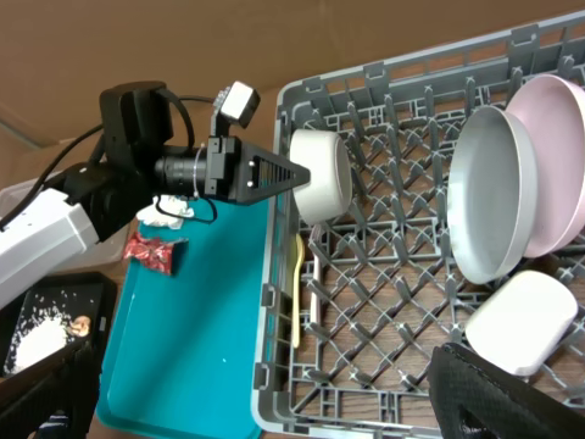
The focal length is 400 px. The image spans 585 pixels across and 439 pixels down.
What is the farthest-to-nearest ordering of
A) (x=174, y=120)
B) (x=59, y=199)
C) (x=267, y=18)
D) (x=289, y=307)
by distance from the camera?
(x=174, y=120), (x=267, y=18), (x=289, y=307), (x=59, y=199)

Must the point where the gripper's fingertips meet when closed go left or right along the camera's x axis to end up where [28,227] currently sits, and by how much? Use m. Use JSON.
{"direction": "left", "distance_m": 0.223}

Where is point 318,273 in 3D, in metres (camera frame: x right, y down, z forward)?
(0.035, 0.075, 0.555)

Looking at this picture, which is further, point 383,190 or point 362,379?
point 383,190

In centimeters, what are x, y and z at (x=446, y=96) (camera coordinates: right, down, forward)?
(23.4, -18.7, 61.8)

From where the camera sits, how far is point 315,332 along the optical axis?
0.499 metres

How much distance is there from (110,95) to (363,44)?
472mm

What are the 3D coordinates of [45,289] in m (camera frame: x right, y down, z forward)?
(-0.506, 0.144, 0.773)

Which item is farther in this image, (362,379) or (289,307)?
(289,307)

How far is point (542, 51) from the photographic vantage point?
54.7cm

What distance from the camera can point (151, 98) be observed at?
388mm

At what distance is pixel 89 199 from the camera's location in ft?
1.173

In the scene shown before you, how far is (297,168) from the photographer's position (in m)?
0.428

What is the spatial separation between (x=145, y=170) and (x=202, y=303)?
0.290m

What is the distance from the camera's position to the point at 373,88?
0.620 meters

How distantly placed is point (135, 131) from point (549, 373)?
1.636 ft

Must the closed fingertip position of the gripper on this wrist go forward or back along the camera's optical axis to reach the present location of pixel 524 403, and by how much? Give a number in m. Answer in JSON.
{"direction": "back", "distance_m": 0.029}

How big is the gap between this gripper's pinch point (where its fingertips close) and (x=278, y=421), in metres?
0.397

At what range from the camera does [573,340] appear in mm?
438

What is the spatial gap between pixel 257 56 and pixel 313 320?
0.486 m

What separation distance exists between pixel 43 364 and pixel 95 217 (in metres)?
0.325

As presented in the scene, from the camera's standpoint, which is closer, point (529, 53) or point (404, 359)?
point (404, 359)

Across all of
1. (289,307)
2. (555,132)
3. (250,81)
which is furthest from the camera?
(250,81)

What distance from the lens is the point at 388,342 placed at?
0.508m

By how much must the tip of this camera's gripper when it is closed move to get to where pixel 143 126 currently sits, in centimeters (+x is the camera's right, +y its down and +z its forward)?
(-14.6, -13.0, 30.0)

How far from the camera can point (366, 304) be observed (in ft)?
1.759

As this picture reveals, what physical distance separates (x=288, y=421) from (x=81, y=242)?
30.0cm
